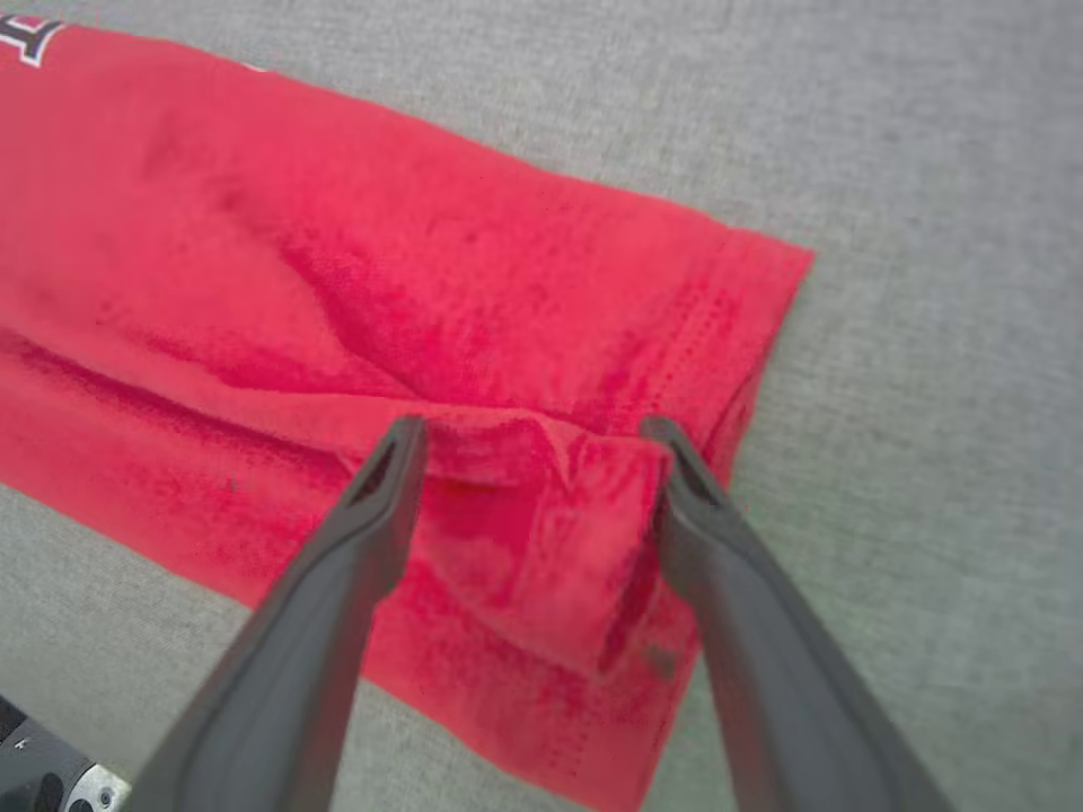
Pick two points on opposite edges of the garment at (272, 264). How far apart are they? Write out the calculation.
Real size ≈ 13.8 cm
Edges: (172, 571), (330, 91)
Size in the image = √((330 − 172)² + (571 − 91)²) = 505 px
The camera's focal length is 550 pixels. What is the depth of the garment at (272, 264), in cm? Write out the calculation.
Depth = focal length × real size ÷ size in the image = 550 × 13.8 ÷ 505 = 15.0 cm
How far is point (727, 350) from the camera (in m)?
0.12
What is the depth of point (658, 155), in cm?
13.6
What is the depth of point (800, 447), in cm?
12.0
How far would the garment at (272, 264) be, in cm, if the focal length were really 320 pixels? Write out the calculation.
Depth = focal length × real size ÷ size in the image = 320 × 13.8 ÷ 505 = 8.7 cm
